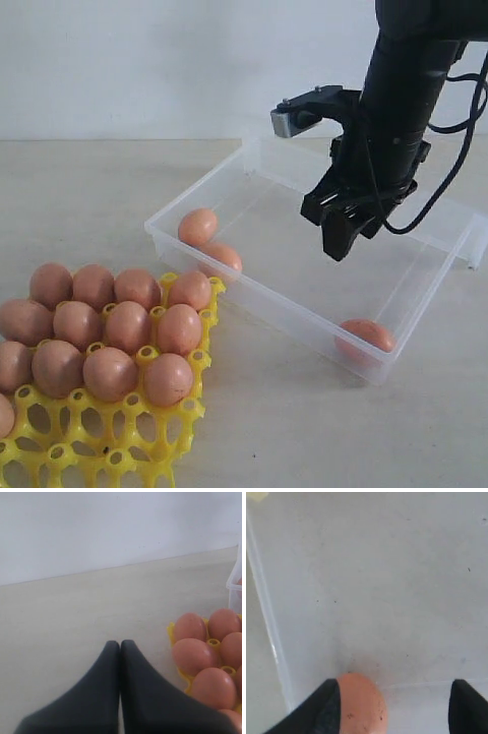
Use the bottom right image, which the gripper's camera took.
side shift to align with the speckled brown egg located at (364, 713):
left 2 cm
